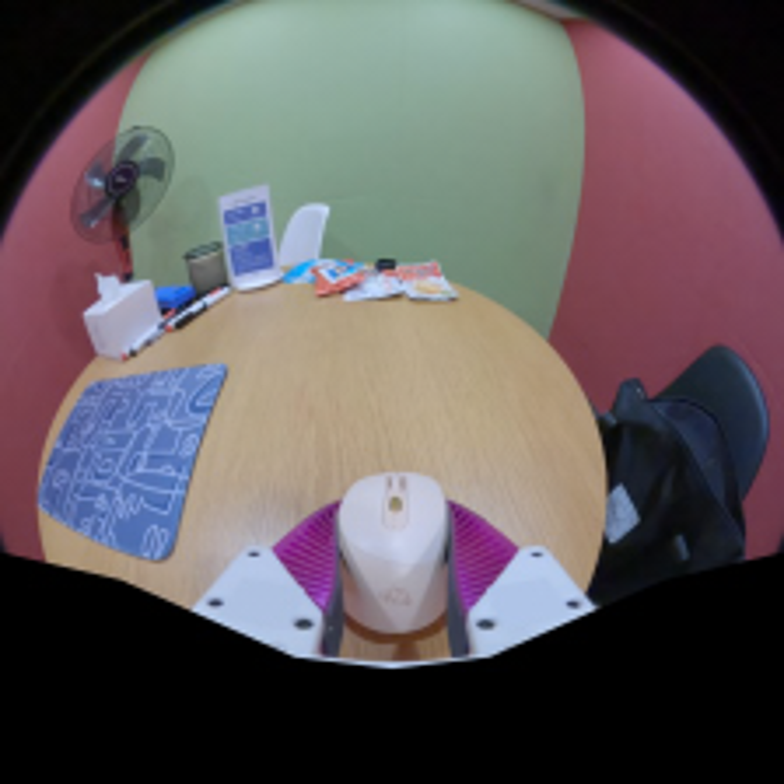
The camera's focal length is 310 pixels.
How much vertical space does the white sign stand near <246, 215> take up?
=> 18.2 cm.
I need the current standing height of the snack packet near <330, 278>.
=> 3.1 cm.
